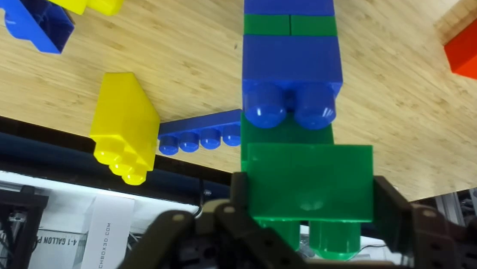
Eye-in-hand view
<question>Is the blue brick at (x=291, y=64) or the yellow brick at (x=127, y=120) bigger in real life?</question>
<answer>The yellow brick.</answer>
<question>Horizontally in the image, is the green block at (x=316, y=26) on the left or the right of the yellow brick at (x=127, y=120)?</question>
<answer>Right.</answer>
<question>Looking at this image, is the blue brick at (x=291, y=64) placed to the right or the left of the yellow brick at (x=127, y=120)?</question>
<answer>Right.</answer>
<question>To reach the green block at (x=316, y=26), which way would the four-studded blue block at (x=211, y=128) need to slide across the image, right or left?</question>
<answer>Right.</answer>
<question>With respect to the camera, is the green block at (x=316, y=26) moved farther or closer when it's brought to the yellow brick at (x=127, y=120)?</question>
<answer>Farther.</answer>
